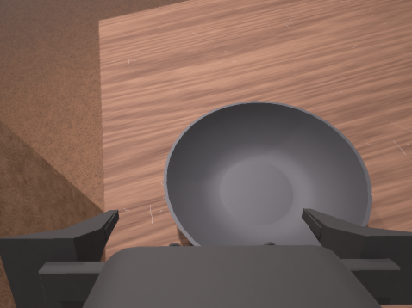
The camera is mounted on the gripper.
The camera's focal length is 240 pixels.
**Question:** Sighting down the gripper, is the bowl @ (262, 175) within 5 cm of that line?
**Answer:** no

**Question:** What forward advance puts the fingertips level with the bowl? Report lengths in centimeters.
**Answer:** 11.3 cm

